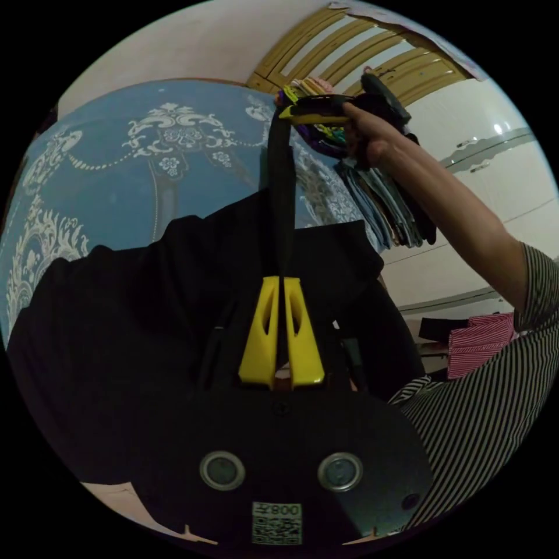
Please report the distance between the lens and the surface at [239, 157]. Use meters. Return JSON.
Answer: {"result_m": 0.318}
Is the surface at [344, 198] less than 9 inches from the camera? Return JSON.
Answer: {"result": false}
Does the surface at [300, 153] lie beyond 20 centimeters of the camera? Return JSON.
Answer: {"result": true}
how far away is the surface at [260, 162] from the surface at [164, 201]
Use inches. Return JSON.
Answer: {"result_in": 10.3}
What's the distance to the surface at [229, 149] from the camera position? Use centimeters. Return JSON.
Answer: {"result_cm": 30.7}
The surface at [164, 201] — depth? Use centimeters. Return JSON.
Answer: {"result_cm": 21.3}
